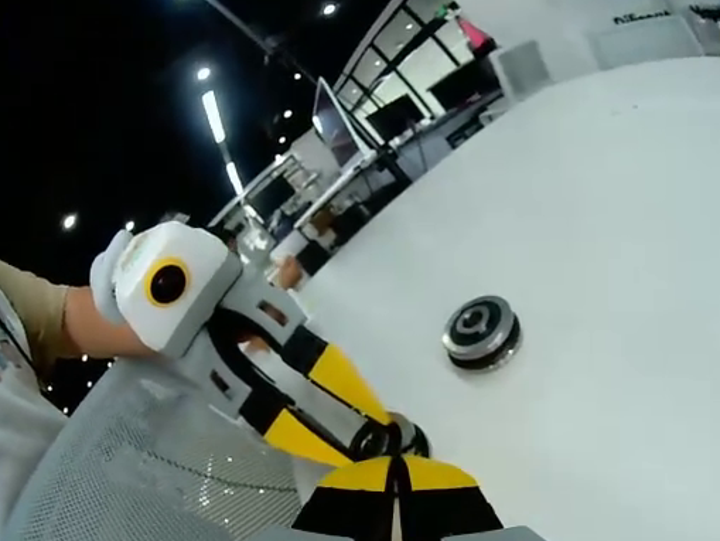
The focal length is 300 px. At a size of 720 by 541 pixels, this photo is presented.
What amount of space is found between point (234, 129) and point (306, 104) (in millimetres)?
1195

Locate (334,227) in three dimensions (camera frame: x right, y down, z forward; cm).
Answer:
(-29.1, -48.8, 335.3)

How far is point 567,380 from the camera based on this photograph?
102 mm

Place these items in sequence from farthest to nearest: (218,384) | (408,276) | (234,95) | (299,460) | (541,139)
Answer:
(234,95)
(541,139)
(408,276)
(299,460)
(218,384)

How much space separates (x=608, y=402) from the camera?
0.079 metres

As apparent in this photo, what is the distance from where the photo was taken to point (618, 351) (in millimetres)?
91

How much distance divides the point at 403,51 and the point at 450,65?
635mm

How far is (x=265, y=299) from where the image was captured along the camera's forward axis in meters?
0.172

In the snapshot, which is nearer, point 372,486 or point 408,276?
point 372,486

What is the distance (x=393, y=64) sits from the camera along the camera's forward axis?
9.897 ft

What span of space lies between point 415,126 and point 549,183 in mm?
2340

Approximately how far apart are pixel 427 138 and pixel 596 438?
207.9 centimetres

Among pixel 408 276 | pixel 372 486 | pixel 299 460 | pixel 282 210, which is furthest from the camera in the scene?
pixel 282 210

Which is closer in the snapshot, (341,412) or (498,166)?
(341,412)

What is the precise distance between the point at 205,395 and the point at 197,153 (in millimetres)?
3745

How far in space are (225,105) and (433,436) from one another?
352.3 centimetres

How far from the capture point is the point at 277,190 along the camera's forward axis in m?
3.295

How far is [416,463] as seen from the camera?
8.8 centimetres

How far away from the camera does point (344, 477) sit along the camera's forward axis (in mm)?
75

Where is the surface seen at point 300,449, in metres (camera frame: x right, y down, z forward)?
(-0.031, 0.085, 0.125)

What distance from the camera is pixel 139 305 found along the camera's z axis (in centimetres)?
13.2

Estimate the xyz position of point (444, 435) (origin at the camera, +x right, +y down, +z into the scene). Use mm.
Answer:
(41, 81, 127)

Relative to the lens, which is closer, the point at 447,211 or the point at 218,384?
the point at 218,384
